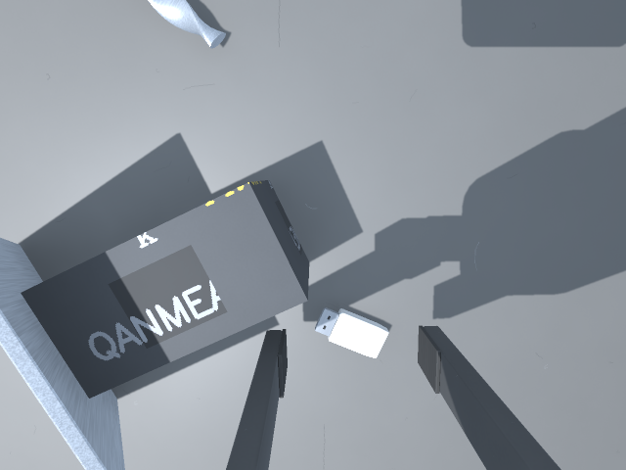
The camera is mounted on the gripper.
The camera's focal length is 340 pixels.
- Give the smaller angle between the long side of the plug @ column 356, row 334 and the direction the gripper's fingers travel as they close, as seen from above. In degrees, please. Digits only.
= 25
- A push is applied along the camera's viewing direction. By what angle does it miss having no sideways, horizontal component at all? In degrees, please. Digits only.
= 10
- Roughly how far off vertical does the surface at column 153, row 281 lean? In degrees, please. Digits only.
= 90
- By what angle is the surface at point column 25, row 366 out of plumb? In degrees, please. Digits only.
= 55
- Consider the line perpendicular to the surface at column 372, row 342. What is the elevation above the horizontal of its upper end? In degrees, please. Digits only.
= 89
